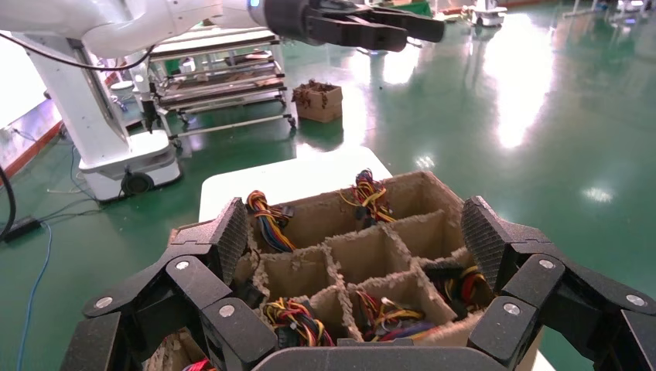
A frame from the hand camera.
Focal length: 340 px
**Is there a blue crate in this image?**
no

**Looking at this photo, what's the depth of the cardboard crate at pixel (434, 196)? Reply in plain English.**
About 0.52 m from the camera.

